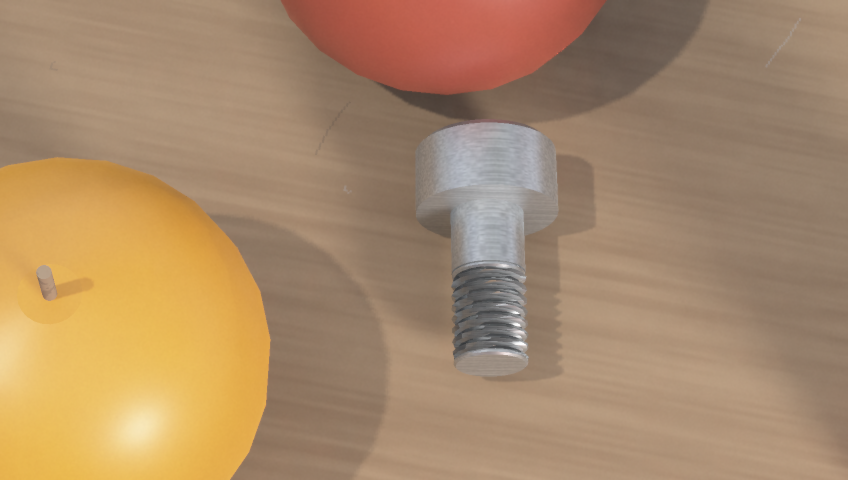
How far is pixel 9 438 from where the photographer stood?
29.1 cm

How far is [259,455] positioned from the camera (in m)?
0.359

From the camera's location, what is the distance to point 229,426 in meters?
0.310

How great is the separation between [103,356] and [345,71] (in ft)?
0.405

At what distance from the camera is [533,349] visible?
375 millimetres

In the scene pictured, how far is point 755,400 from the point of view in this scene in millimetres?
375

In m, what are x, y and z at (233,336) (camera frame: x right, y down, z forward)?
(-0.034, 0.017, 0.309)

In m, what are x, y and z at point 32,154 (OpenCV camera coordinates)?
(-0.086, -0.019, 0.380)

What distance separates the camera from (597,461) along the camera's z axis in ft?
1.202

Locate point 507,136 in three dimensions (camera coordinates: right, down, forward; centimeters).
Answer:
(1.7, -2.2, 36.0)

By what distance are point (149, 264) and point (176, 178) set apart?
0.082 meters

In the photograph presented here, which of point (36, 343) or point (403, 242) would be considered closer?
point (36, 343)

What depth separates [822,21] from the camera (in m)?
0.414

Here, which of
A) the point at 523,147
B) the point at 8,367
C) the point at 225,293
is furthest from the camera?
the point at 523,147

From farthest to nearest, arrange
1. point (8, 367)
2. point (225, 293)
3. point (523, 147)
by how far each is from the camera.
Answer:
point (523, 147) → point (225, 293) → point (8, 367)

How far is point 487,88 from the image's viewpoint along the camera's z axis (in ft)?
1.216

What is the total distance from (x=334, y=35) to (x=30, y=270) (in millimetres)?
91

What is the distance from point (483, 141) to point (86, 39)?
0.098 m

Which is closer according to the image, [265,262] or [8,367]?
[8,367]

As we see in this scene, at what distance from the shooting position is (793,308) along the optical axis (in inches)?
15.14

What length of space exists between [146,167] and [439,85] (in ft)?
0.227

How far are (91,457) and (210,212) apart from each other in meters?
0.096

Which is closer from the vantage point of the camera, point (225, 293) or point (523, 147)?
point (225, 293)
